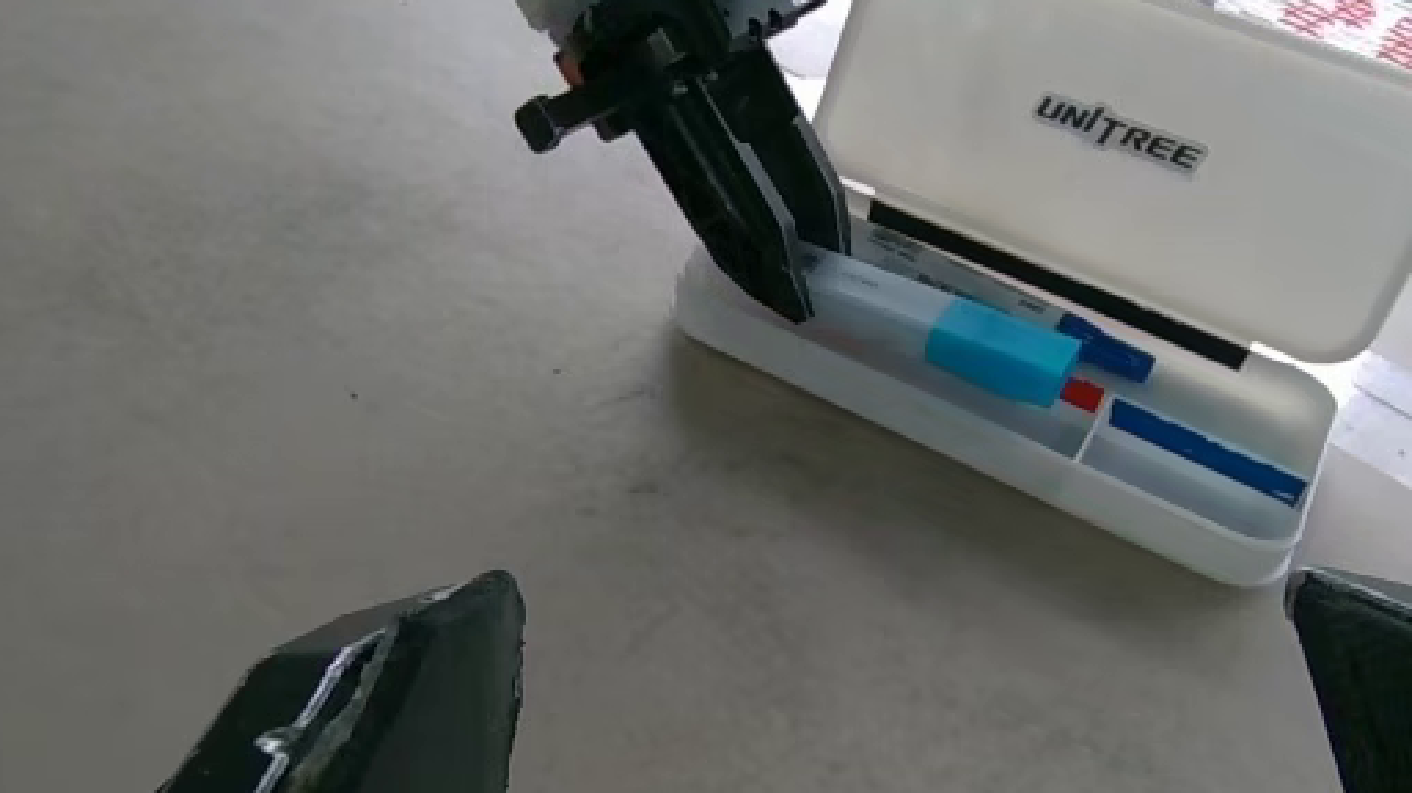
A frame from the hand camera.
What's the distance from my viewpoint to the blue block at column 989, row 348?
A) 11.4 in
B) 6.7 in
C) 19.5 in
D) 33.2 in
A) 11.4 in

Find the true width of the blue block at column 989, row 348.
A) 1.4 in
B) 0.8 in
B) 0.8 in

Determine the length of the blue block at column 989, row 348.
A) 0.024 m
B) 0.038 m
B) 0.038 m

